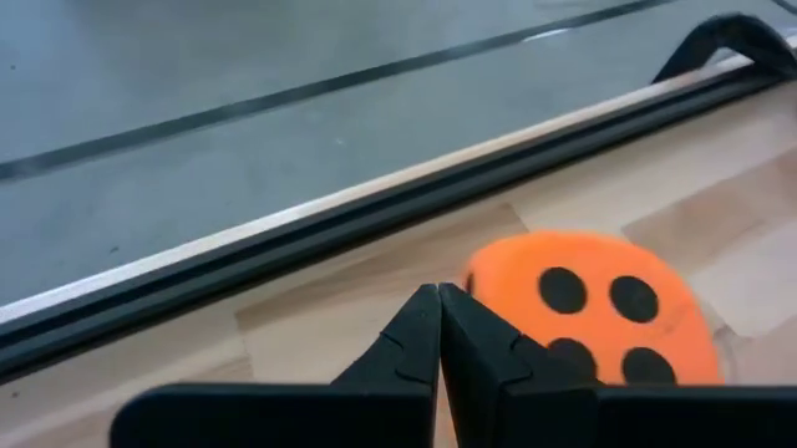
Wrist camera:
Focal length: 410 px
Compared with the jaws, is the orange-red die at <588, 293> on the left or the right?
Right
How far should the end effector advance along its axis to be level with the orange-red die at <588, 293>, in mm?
About 27 millimetres
